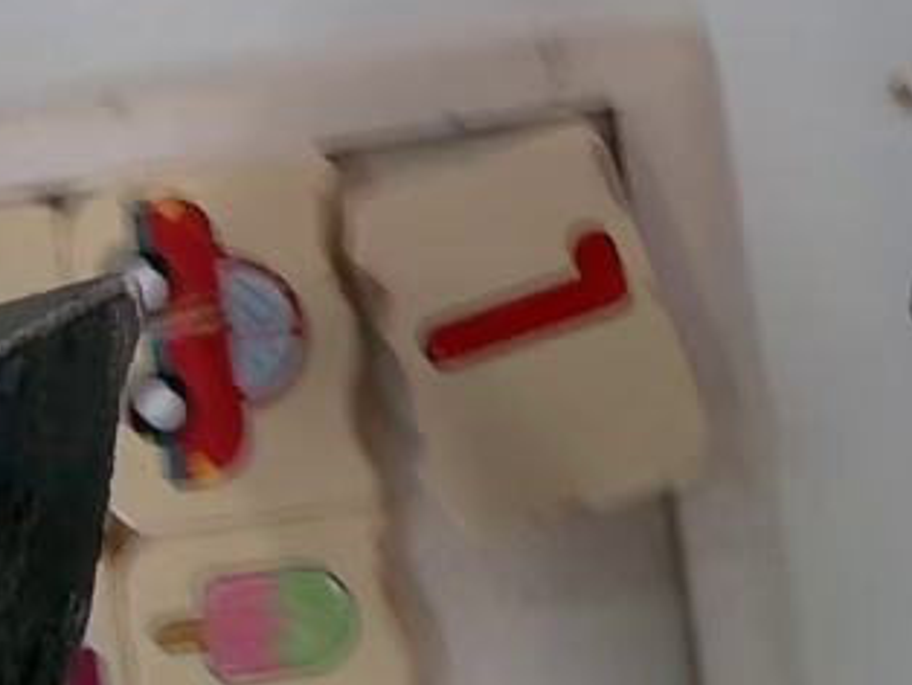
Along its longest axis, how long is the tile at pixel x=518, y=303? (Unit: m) about 0.037 m
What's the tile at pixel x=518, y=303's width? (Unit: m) about 0.026 m
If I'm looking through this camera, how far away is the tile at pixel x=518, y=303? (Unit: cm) about 11.1 cm
